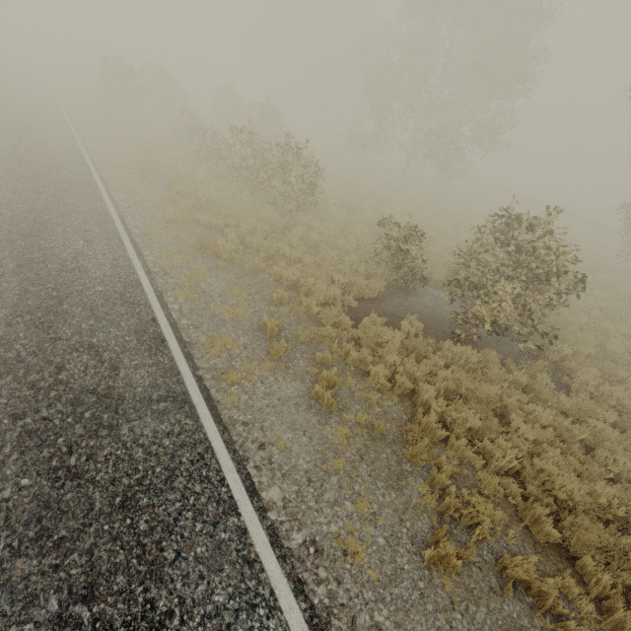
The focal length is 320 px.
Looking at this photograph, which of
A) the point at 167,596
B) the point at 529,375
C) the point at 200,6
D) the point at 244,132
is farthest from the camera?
the point at 200,6

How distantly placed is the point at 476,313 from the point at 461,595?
6.00 meters

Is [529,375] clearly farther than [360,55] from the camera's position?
No

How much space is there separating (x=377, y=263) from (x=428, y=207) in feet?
40.2

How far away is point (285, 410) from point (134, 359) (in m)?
2.79

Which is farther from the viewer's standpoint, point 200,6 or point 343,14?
point 200,6

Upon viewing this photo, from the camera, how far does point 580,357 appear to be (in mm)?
9180

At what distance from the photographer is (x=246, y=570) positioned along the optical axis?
3.55 metres

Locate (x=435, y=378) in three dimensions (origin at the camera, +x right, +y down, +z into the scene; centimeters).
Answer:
(278, 145, 733)

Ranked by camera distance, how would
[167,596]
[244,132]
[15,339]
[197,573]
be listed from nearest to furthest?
[167,596], [197,573], [15,339], [244,132]

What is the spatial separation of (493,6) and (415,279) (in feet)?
78.4

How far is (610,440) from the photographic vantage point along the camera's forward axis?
6.65 m

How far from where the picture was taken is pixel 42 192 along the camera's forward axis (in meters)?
9.80

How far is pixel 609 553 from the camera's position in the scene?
4.62 meters

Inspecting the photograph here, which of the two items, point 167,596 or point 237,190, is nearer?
point 167,596

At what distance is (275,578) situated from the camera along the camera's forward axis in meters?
3.56

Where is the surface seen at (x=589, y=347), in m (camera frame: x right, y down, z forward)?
(8.31, 0.97, 9.58)

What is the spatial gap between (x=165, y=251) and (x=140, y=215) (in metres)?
2.72

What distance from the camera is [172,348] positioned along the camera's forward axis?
235 inches

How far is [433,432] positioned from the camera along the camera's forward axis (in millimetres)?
5918

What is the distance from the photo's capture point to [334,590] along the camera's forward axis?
373 centimetres

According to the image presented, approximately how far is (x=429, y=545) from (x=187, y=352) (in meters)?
5.05
